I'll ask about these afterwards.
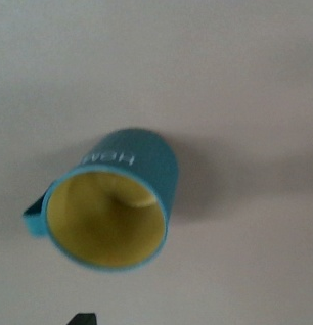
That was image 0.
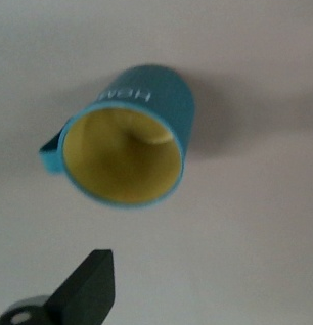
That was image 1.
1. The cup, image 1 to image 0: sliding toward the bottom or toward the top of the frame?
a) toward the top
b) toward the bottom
b)
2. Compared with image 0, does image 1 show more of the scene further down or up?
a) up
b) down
b)
